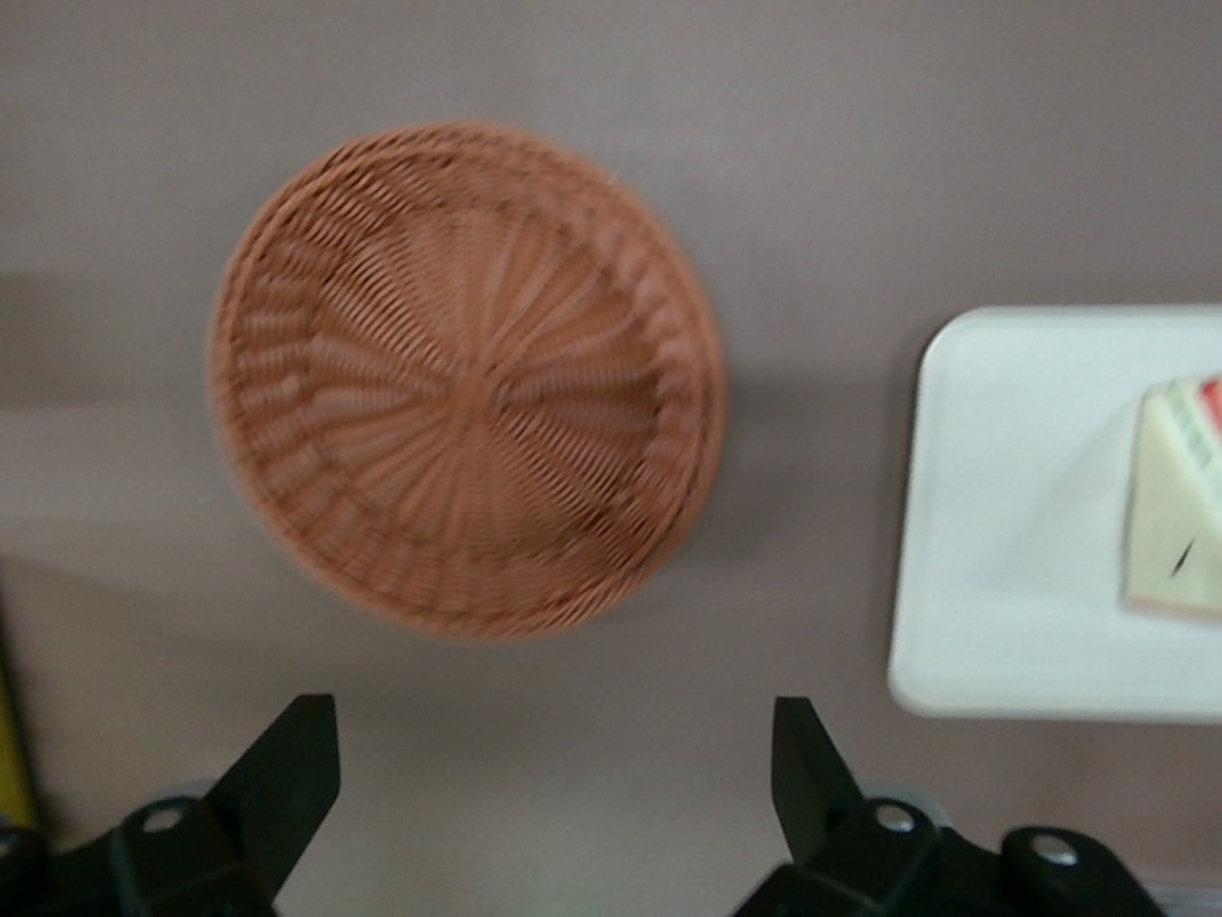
Q: Does the basket surpass 160 mm in width?
A: yes
Q: Could you estimate how far the basket is from the camera? A rough figure will do.
A: 450 mm
Q: how far away is the sandwich from the camera in this shot
A rough figure will do.
A: 456 mm
Q: From this vantage point, how far off is the tray? A rough figure will do.
A: 472 mm
